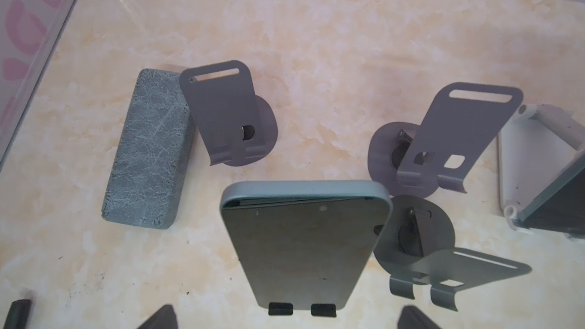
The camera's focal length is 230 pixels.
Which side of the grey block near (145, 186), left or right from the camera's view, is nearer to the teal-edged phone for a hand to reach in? Right
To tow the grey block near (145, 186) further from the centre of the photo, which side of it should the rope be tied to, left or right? Left
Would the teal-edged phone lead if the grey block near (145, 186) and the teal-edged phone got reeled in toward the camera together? Yes
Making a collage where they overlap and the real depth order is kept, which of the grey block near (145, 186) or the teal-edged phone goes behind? The grey block
